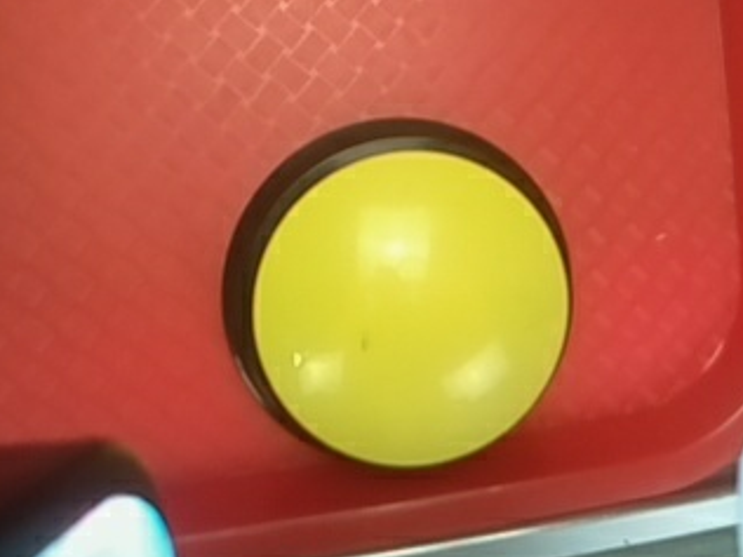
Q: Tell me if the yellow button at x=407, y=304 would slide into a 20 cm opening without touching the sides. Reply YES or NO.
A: YES
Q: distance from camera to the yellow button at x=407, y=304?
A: About 164 mm
